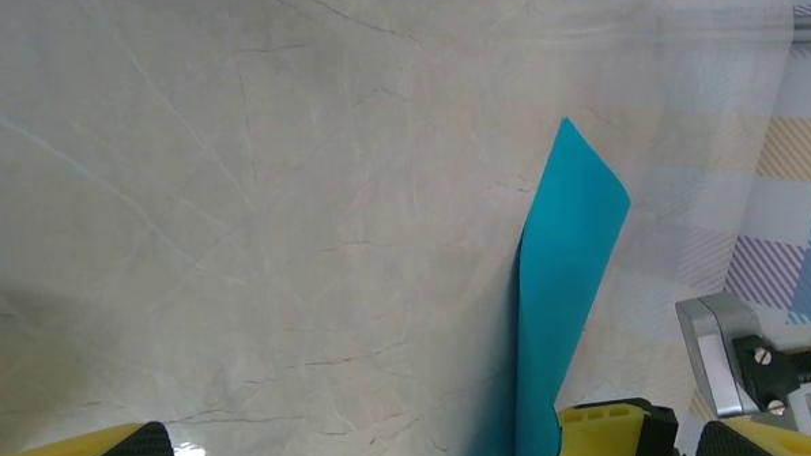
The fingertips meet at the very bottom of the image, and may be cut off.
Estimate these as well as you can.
the teal paper near (578, 211) lateral position vs fingertips	73 mm right
the teal paper near (578, 211) distance along gripper axis	173 mm
